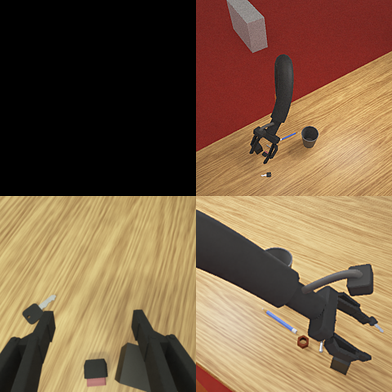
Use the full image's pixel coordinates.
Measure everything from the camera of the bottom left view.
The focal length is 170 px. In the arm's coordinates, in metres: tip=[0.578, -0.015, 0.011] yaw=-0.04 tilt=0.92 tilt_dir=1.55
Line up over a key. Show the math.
Key: at (36, 310)
Where the gripper would land if lowered vertically: (94, 329)
Error right in the image ≈ -0.077 m
Error up in the image ≈ 0.025 m
Image right, in the arm's axes = (cos(yaw), sin(yaw)) = (cos(-0.04), sin(-0.04)) = (0.999, -0.040)
Image up, in the arm's axes = (-sin(yaw), cos(yaw)) = (0.040, 0.999)
Move = error right × image right + error up × image up = -0.077 × (0.999, -0.040) + 0.025 × (0.040, 0.999) = (-0.076, 0.028) m
Target = tip + move = (0.578, -0.015) + (-0.076, 0.028) = (0.502, 0.013) m
Length of the move = √((-0.076)² + 0.028²) = 0.081 m
Lined up before the move (within 0.02 m)? 0.081 ≥ 0.02, so no
